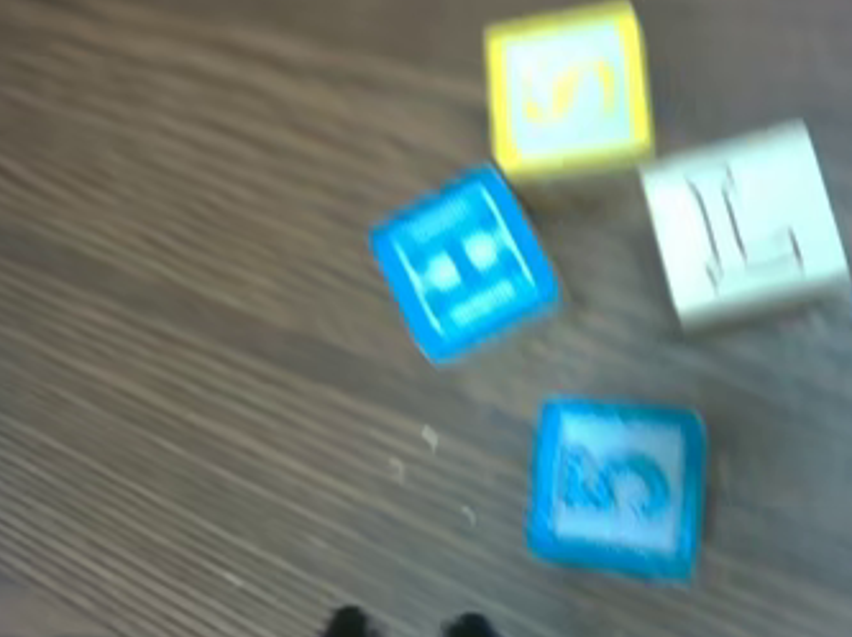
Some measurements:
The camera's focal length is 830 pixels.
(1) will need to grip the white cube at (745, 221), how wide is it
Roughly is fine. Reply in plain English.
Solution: 31 mm
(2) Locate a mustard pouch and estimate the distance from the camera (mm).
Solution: No mustard pouch in view, so I can't say.
